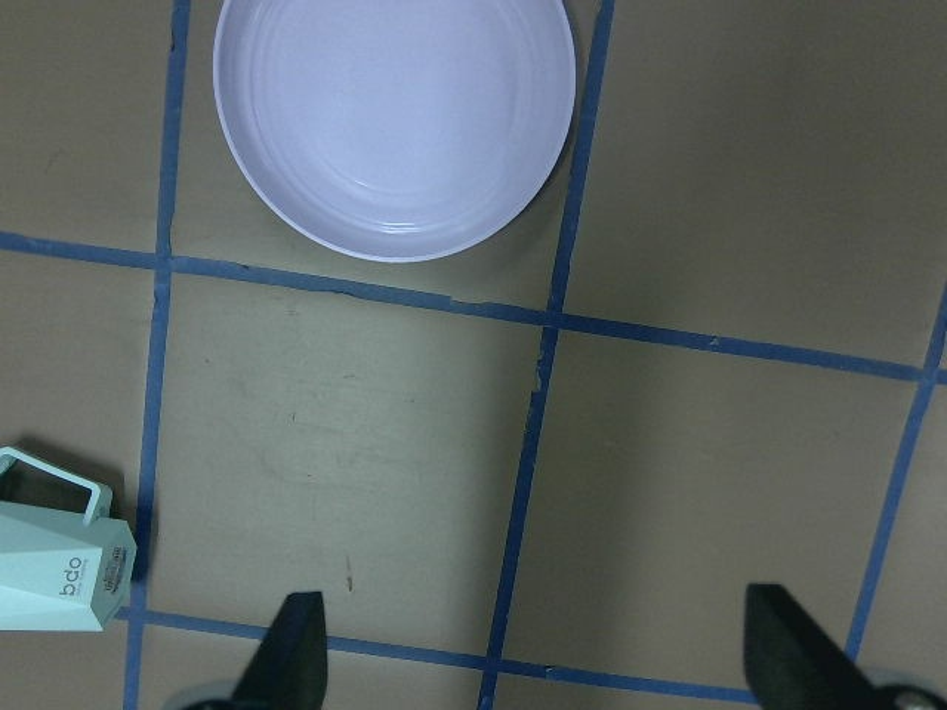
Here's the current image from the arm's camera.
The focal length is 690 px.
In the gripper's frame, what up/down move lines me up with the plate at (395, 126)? You'd move 16.5 centimetres up.
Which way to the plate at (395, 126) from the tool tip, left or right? Confirmed: left.
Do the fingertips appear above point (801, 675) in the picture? Yes.
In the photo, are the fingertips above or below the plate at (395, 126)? The fingertips appear below the plate at (395, 126) in the photo.
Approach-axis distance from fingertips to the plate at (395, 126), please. Something like 26.3 centimetres.
